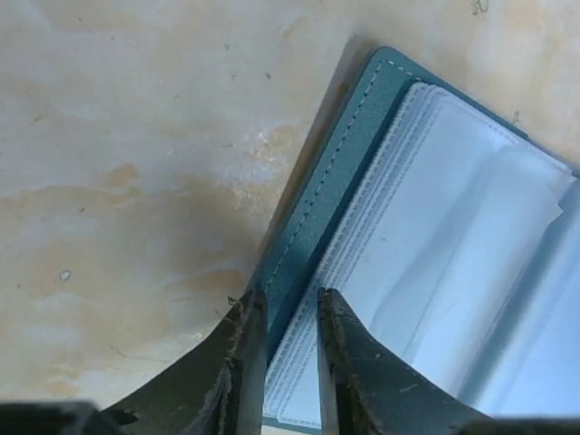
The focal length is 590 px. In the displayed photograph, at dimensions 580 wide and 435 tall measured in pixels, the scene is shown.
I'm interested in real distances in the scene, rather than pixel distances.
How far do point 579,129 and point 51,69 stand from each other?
15.1 cm

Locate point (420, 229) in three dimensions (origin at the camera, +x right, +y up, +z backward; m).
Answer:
(0.036, -0.003, -0.164)

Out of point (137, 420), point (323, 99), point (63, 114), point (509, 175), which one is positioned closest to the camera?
point (137, 420)

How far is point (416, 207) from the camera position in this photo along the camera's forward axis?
0.530 ft

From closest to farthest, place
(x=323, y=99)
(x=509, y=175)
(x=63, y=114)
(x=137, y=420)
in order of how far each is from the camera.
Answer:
(x=137, y=420) → (x=63, y=114) → (x=323, y=99) → (x=509, y=175)

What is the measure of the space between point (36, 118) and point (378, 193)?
8.4 cm

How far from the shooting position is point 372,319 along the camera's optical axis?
0.548 feet

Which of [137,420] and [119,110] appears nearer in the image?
[137,420]

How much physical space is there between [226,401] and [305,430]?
101 millimetres

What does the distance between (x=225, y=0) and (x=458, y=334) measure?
0.117 metres

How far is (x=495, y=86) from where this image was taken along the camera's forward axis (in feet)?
0.541

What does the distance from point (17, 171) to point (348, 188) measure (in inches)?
3.06

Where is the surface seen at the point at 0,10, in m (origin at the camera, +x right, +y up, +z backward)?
(-0.056, 0.040, -0.114)

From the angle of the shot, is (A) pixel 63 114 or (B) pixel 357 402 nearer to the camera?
(B) pixel 357 402

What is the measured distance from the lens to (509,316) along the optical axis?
18.4cm

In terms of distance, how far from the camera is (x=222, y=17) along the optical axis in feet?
0.429

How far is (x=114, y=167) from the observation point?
0.131 metres

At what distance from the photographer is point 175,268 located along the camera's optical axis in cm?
14.3

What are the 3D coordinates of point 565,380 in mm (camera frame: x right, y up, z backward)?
(91, -54, -194)

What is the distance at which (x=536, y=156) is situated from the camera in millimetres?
171

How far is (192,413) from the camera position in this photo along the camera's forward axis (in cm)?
7.2

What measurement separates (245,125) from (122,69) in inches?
1.20

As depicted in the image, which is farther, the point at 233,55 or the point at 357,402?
the point at 233,55
